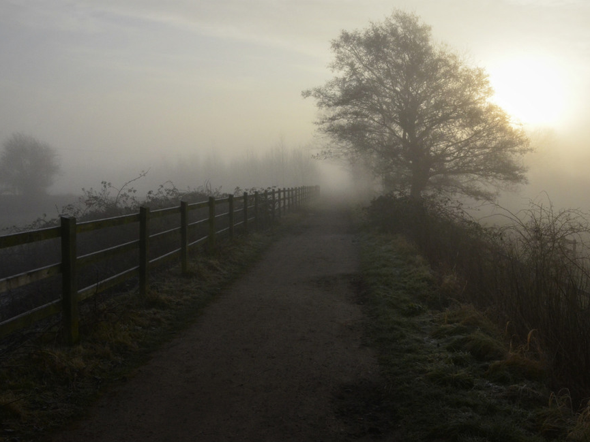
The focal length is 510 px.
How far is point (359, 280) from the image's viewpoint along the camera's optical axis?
9.67 m

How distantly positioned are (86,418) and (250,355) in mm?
1842

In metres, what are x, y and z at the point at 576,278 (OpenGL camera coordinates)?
(3.08, -0.63, -5.56)

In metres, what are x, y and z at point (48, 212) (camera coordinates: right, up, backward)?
(-19.73, 0.65, -41.14)

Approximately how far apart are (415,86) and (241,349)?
20366 millimetres

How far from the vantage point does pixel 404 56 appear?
23506 millimetres

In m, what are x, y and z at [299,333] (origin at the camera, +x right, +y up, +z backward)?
(0.06, -1.37, -6.23)

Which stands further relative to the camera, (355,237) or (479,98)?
(479,98)

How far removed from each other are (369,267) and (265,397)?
6.67 metres

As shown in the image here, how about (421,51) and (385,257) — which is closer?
(385,257)

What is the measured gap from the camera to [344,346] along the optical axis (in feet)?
18.7

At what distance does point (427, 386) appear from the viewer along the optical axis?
4.48 m

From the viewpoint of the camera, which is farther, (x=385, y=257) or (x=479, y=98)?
(x=479, y=98)

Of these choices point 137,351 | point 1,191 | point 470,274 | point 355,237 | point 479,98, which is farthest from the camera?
point 1,191

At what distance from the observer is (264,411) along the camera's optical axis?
4.04 meters

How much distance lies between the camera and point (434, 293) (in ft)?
25.8

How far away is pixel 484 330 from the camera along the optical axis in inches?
233

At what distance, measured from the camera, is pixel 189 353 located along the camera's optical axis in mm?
5474

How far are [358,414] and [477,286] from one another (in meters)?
4.47

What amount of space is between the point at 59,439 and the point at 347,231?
15.2 meters

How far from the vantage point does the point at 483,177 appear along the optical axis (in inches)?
936

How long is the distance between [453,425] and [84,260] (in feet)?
13.8

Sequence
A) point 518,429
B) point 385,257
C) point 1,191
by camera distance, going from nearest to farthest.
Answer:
point 518,429 → point 385,257 → point 1,191
